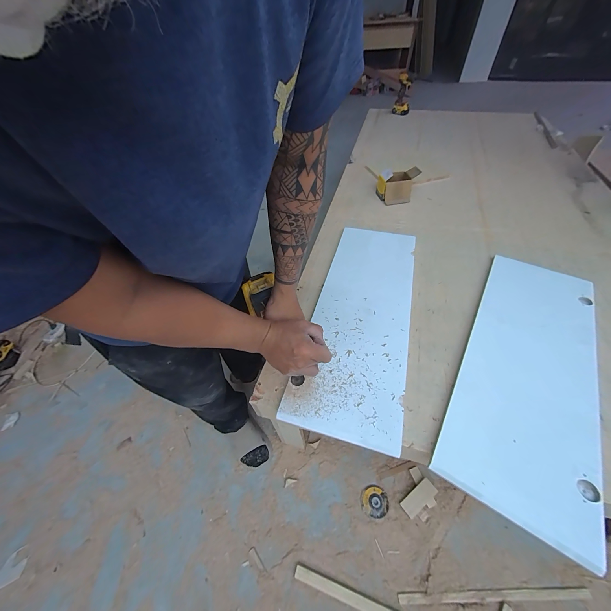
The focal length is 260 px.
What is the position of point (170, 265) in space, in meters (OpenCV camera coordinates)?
(-0.121, -0.036, 0.232)

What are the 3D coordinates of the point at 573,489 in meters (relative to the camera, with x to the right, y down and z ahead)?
(0.508, 0.349, 0.491)

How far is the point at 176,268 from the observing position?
24.4 cm

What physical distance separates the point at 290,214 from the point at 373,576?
3.461 feet

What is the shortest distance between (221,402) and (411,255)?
80.9 centimetres

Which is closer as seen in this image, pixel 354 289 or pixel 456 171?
pixel 354 289

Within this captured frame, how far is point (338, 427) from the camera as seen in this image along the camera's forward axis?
0.57 metres

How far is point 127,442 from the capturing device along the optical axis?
106.0 centimetres

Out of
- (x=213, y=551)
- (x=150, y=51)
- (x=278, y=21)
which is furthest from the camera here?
(x=213, y=551)

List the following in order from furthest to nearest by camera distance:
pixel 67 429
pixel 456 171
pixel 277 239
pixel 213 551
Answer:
pixel 456 171
pixel 67 429
pixel 213 551
pixel 277 239

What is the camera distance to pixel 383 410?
589 millimetres

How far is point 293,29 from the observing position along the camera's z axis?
0.19m

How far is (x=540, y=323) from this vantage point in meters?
0.74

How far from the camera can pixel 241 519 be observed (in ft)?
2.89

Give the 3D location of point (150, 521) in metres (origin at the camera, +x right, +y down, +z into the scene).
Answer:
(-0.532, 0.745, 0.889)

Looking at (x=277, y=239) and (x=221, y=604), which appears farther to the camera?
(x=221, y=604)

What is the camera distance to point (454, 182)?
4.267 feet

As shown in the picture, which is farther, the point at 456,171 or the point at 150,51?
the point at 456,171

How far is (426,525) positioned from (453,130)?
2.11 metres

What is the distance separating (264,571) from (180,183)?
1.09 meters

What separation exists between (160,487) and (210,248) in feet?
3.61

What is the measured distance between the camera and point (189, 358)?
22.05 inches

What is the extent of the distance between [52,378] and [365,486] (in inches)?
59.50
